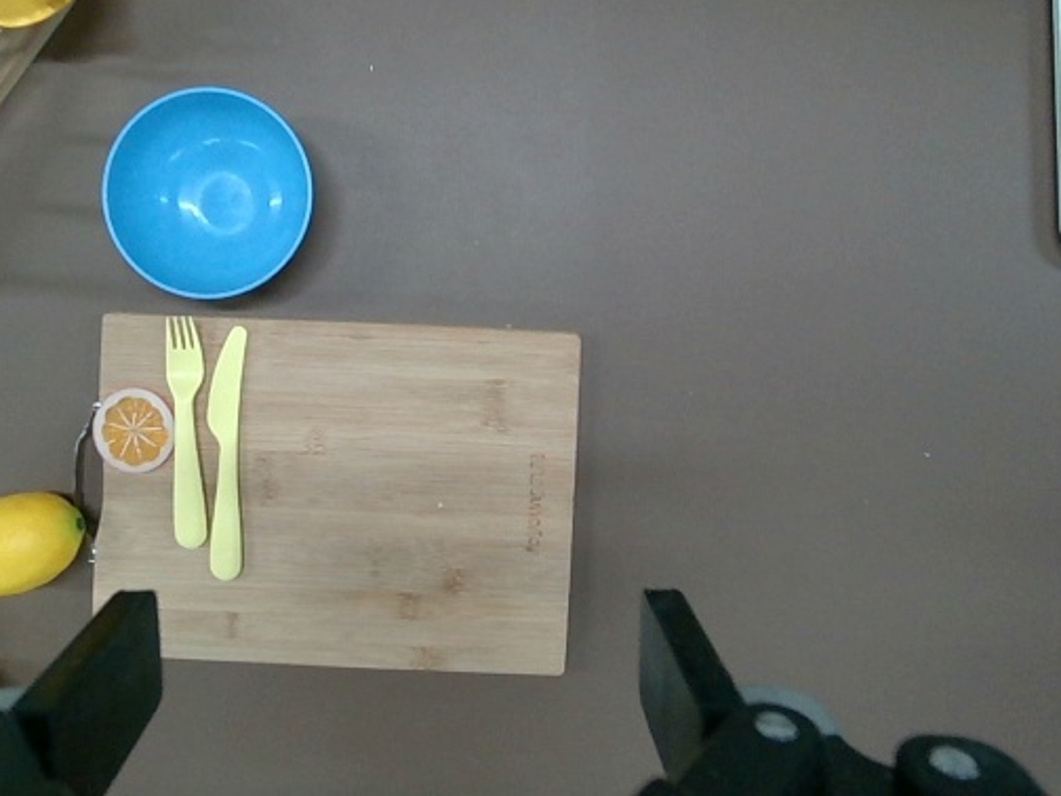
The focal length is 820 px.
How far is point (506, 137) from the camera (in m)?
0.572
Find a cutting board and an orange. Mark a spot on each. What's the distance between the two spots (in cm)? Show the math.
Cutting board: at (411, 449), depth ≈ 56.1 cm
Orange: at (135, 426), depth ≈ 55.7 cm
Gap across the image ≈ 18.9 cm
Depth gap = 56.1 - 55.7 = 0.4 cm
Straight-line distance = √(gap across the image² + depth gap²) = √(18.9² + 0.4²) = 18.9 cm
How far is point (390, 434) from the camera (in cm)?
56.1
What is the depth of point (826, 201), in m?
0.572
